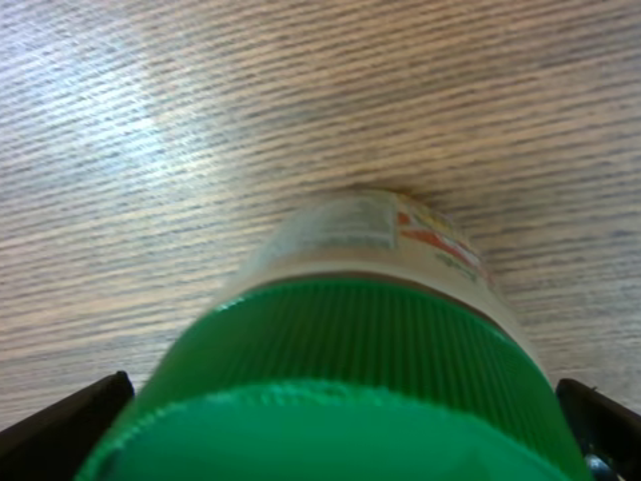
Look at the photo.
Quick check: how far is point (174, 199) from point (186, 161)? Give it in cm. Roughly 1.2 cm in a straight line.
what depth is point (186, 161) at
Give it in cm. Looks like 12.3 cm.
I'd like to know the distance between point (106, 328) and point (633, 173). Give it in cm. About 16.1 cm, straight-line.
Does point (440, 146) lie beyond 6 cm of the camera? Return a boolean. True
closer one? point (128, 66) / point (79, 361) Point (128, 66) is in front.
the camera and point (633, 173) less than 20 cm apart? Return a boolean. True
Give me the range from the camera to point (106, 328). Give it in cm. It's roughly 14.5 cm from the lens.
